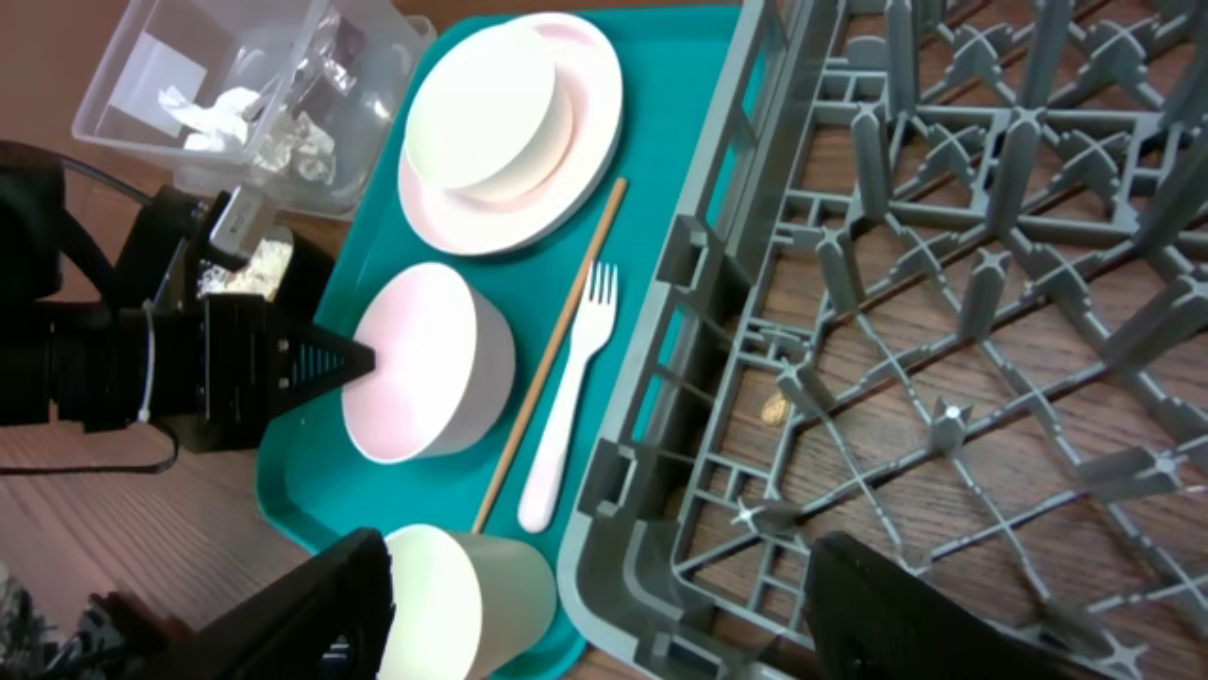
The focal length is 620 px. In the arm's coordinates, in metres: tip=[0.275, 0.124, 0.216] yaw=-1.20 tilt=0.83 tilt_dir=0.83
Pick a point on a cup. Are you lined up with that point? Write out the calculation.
Cup: pixel (476, 592)
Where the gripper would land if lowered straight down: (799, 537)
Offset right in the picture ≈ -0.126 m
Offset up in the picture ≈ -0.024 m
Picture right, in the arm's axes = (cos(yaw), sin(yaw)) = (cos(-1.20), sin(-1.20)) = (0.362, -0.932)
Picture up, in the arm's axes = (-sin(yaw), cos(yaw)) = (0.932, 0.362)
Move = offset right · picture right + offset up · picture up = -0.126 · (0.362, -0.932) + (-0.024) · (0.932, 0.362) = (-0.068, 0.109) m
Goal = tip + move = (0.275, 0.124) + (-0.068, 0.109) = (0.207, 0.233) m
Length of the move = √((-0.068)² + 0.109²) = 0.128 m
Lined up (within 0.02 m)? 0.128 ≥ 0.02, so no
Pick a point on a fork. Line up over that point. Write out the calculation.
Fork: pixel (597, 303)
Where the gripper would land if lowered straight down: (799, 537)
Offset right in the picture ≈ -0.107 m
Offset up in the picture ≈ 0.131 m
Picture right, in the arm's axes = (cos(yaw), sin(yaw)) = (cos(-1.20), sin(-1.20)) = (0.362, -0.932)
Picture up, in the arm's axes = (-sin(yaw), cos(yaw)) = (0.932, 0.362)
Move = offset right · picture right + offset up · picture up = -0.107 · (0.362, -0.932) + 0.131 · (0.932, 0.362) = (0.083, 0.147) m
Goal = tip + move = (0.275, 0.124) + (0.083, 0.147) = (0.358, 0.271) m
Length of the move = √(0.083² + 0.147²) = 0.169 m
Already lined up (within 0.02 m)? 0.169 ≥ 0.02, so no
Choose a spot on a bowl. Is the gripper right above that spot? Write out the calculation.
Bowl: pixel (425, 405)
Where the gripper would land if lowered straight down: (799, 537)
Offset right in the picture ≈ -0.213 m
Offset up in the picture ≈ 0.073 m
Picture right, in the arm's axes = (cos(yaw), sin(yaw)) = (cos(-1.20), sin(-1.20)) = (0.362, -0.932)
Picture up, in the arm's axes = (-sin(yaw), cos(yaw)) = (0.932, 0.362)
Move = offset right · picture right + offset up · picture up = -0.213 · (0.362, -0.932) + 0.073 · (0.932, 0.362) = (-0.009, 0.225) m
Goal = tip + move = (0.275, 0.124) + (-0.009, 0.225) = (0.266, 0.349) m
Length of the move = √((-0.009)² + 0.225²) = 0.225 m
Lined up (within 0.02 m)? 0.225 ≥ 0.02, so no
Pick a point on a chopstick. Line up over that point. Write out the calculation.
Chopstick: pixel (623, 182)
Where the gripper would land if lowered straight down: (799, 537)
Offset right in the picture ≈ -0.090 m
Offset up in the picture ≈ 0.208 m
Picture right, in the arm's axes = (cos(yaw), sin(yaw)) = (cos(-1.20), sin(-1.20)) = (0.362, -0.932)
Picture up, in the arm's axes = (-sin(yaw), cos(yaw)) = (0.932, 0.362)
Move = offset right · picture right + offset up · picture up = -0.090 · (0.362, -0.932) + 0.208 · (0.932, 0.362) = (0.161, 0.159) m
Goal = tip + move = (0.275, 0.124) + (0.161, 0.159) = (0.436, 0.283) m
Length of the move = √(0.161² + 0.159²) = 0.226 m
Already lined up (within 0.02 m)? 0.226 ≥ 0.02, so no
